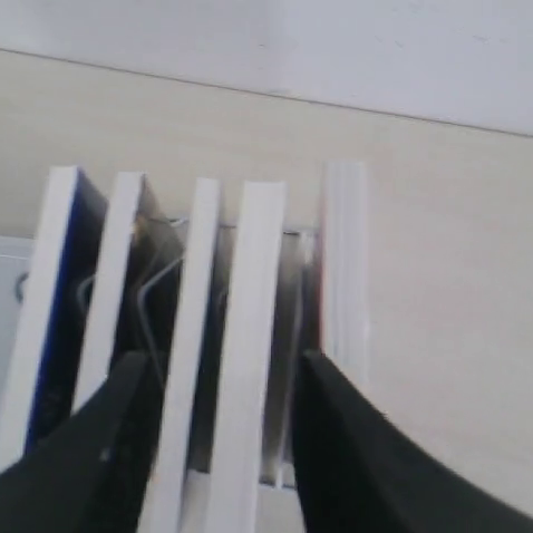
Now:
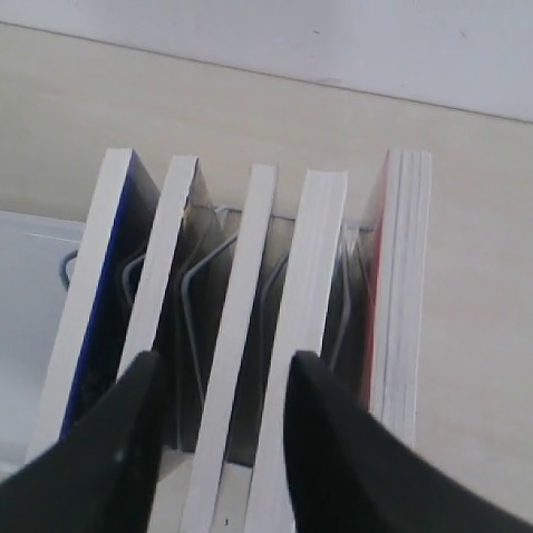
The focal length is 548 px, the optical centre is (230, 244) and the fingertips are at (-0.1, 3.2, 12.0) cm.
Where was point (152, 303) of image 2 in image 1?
[106, 318]
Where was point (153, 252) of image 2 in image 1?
[104, 267]
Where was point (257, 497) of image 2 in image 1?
[216, 504]
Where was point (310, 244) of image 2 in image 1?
[252, 255]
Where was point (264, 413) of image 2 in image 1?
[217, 422]
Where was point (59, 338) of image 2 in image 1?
[14, 356]
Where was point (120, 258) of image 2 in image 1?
[74, 274]
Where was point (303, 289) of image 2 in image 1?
[248, 299]
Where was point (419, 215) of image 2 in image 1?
[359, 224]
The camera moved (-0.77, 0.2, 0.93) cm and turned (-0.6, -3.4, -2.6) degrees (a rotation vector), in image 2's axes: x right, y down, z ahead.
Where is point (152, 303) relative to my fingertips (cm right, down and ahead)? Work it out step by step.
In image 1: (106, 318)
Lens distortion: small
With the camera's turn undone = (106, 318) rotated by (0.6, 3.4, 2.6) degrees = (137, 306)
Disparity in x = 137 - 152 = -15 px
Pixels from centre = 137 - 230 = -93 px
Depth = (focal length * move right - pixels from centre * move ahead) / disparity = (548 * (-0.77) - (-93) * 0.93) / (-15) = (-421.96 - (-86.49)) / (-15) = -335.47 / (-15) = 22.4 cm
Right of the camera = (x - centre x) * depth / focal length = (152 - 230) * 22.4 / 548 = -3.2 cm
Down from the camera = (y - centre y) * depth / focal length = (303 - 244) * 22.4 / 548 = 2.4 cm
Offset = (right, down, depth) - fingertips = (-3.2, 2.4, 22.4) - (-0.1, 3.2, 12.0) = (-3.1, -0.8, 10.4) cm
Between the fingers? no
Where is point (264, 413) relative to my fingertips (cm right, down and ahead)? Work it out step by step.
In image 1: (217, 422)
Lens distortion: small
With the camera's turn undone = (217, 422) rotated by (0.6, 3.4, 2.6) degrees = (242, 416)
Disparity in x = 242 - 264 = -22 px
Pixels from centre = 242 - 230 = 12 px
Depth = (focal length * move right - pixels from centre * move ahead) / disparity = (548 * (-0.77) - 12 * 0.93) / (-22) = (-421.96 - 11.16) / (-22) = -433.12 / (-22) = 19.7 cm
Right of the camera = (x - centre x) * depth / focal length = (264 - 230) * 19.7 / 548 = 1.2 cm
Down from the camera = (y - centre y) * depth / focal length = (413 - 244) * 19.7 / 548 = 6.1 cm
Offset = (right, down, depth) - fingertips = (1.2, 6.1, 19.7) - (-0.1, 3.2, 12.0) = (1.3, 2.9, 7.7) cm
Between the fingers? no
